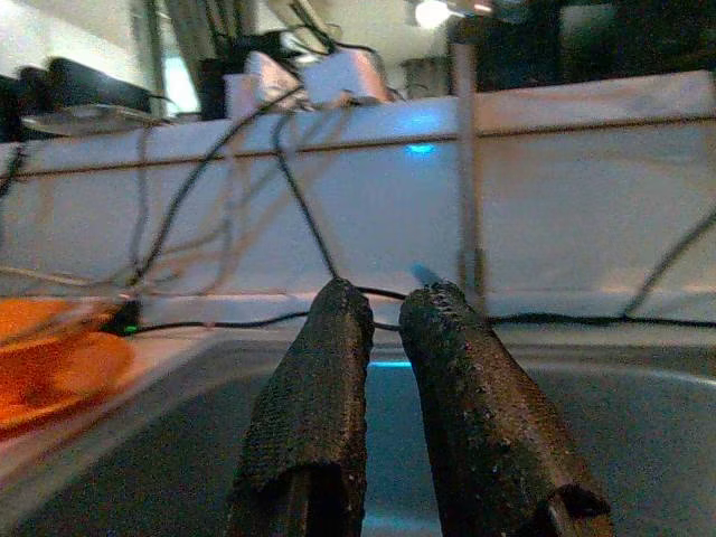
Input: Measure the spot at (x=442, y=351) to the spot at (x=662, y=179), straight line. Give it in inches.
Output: I get 16.9 inches.
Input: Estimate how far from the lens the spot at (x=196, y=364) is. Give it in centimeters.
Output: 41.7 centimeters.
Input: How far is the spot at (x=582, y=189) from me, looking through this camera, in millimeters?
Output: Looks like 421 millimeters.
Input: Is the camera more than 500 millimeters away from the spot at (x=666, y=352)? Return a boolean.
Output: false
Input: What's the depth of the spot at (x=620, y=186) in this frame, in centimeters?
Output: Looks like 41.3 centimeters.
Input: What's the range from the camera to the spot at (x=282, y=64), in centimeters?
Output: 50.6 centimeters from the camera.
